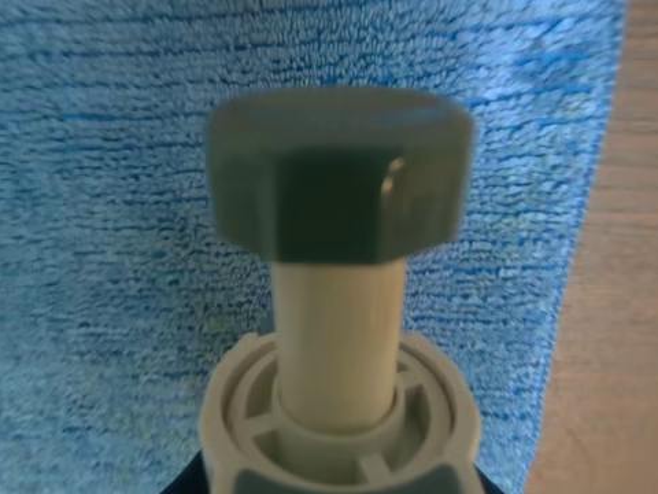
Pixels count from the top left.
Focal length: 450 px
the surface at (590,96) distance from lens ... 11 centimetres
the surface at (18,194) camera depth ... 12 centimetres
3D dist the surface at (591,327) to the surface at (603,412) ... 3 centimetres
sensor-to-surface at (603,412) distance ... 14 centimetres
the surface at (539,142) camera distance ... 11 centimetres
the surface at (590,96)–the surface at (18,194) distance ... 15 centimetres
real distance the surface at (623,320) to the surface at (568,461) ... 5 centimetres
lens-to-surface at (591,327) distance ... 13 centimetres
